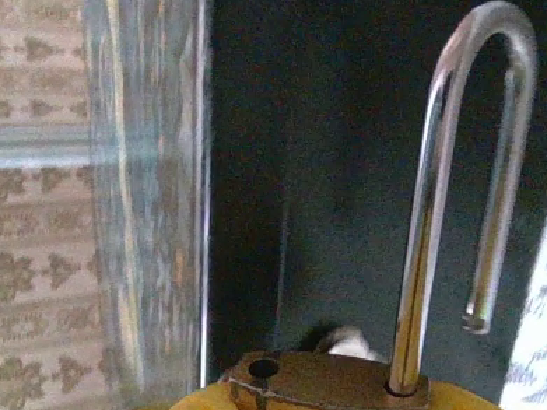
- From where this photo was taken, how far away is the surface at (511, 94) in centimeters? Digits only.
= 10.5
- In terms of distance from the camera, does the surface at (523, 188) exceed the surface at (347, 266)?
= yes
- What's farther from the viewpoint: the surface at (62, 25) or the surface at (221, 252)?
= surface at (62, 25)
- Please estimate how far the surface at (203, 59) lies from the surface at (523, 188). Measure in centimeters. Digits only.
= 8.7
